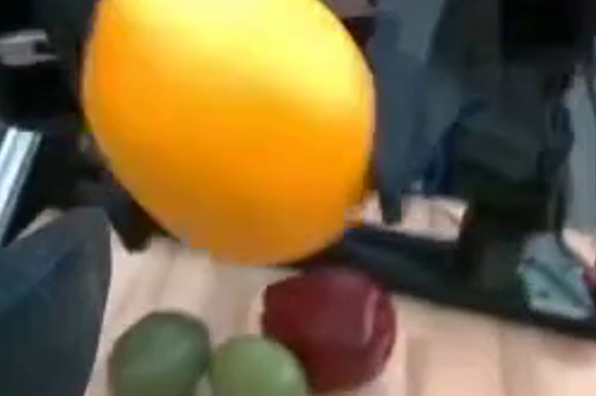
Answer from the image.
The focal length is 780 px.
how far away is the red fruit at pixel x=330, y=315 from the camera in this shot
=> About 47.7cm from the camera.
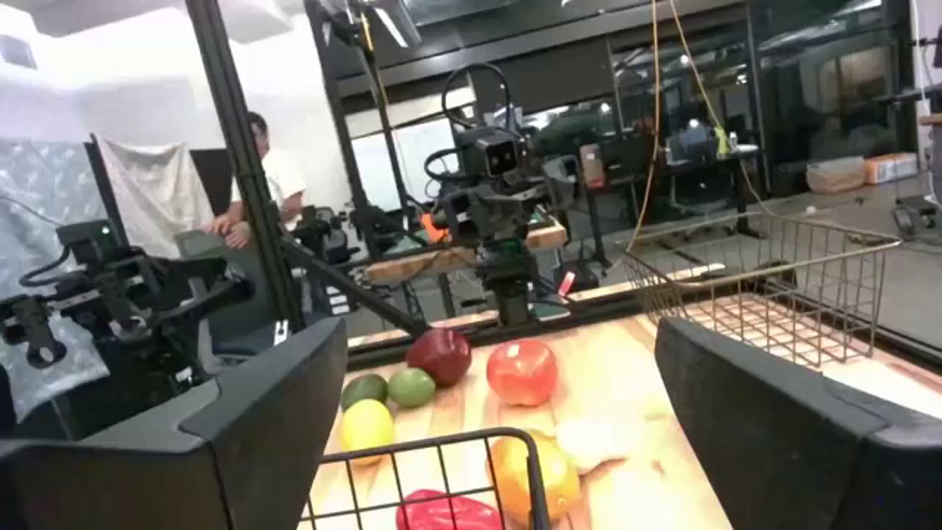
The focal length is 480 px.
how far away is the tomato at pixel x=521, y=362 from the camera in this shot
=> About 52.7cm from the camera.
